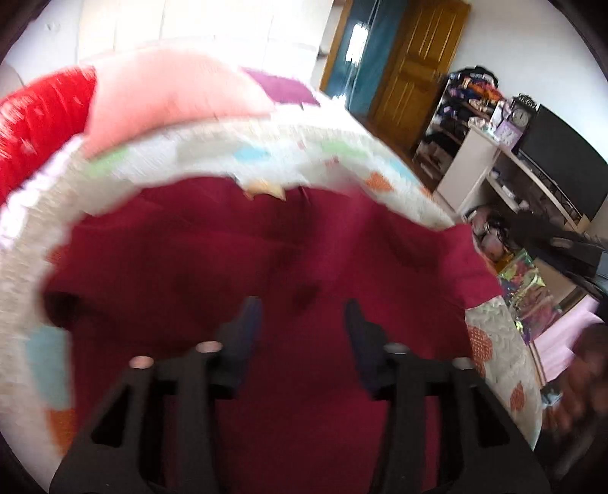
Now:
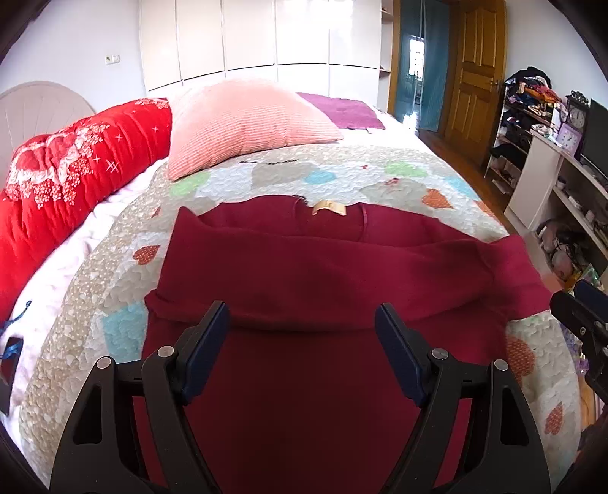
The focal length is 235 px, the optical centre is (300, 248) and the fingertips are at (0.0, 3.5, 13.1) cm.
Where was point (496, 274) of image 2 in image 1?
[446, 262]
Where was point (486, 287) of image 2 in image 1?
[437, 276]
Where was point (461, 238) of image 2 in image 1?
[407, 225]
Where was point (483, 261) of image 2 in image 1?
[432, 249]
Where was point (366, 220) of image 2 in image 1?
[308, 205]
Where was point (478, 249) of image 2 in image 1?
[425, 236]
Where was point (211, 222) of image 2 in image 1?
[132, 212]
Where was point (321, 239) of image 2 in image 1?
[262, 229]
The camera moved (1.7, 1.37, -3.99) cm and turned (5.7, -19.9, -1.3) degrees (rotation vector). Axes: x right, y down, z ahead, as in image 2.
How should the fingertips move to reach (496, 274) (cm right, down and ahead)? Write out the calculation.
In image 1: (446, 262)
Lens distortion: too large to triangulate
Depth ≈ 19.4 cm
Right of the camera ≈ 21.9 cm
Down from the camera ≈ 2.9 cm
Offset = (right, down, depth) − fingertips = (21.9, 2.9, 19.4) − (0.0, 3.5, 13.1) = (21.9, -0.6, 6.3) cm
Would the fingertips close on that exact spot? no
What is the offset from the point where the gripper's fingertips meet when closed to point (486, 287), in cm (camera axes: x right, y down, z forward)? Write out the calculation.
In image 1: (437, 276)
Lens distortion: too large to triangulate
Depth ≈ 18.9 cm
Right of the camera ≈ 19.8 cm
Down from the camera ≈ 4.1 cm
Offset = (right, down, depth) − fingertips = (19.8, 4.1, 18.9) − (0.0, 3.5, 13.1) = (19.8, 0.6, 5.8) cm
Would the fingertips close on that exact spot? no
